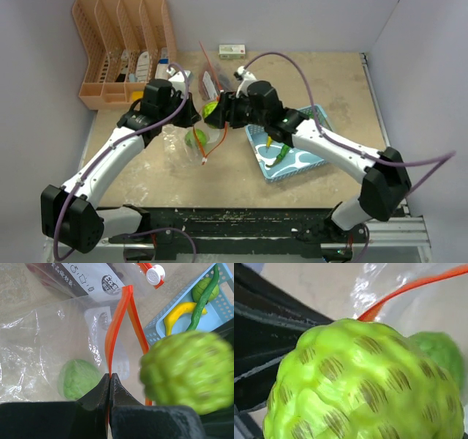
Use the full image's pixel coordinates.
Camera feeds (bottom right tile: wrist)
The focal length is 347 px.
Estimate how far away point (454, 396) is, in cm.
11.9
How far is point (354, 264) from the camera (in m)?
0.459
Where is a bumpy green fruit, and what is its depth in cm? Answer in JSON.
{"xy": [365, 416], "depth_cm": 10.0}
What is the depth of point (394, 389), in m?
0.103
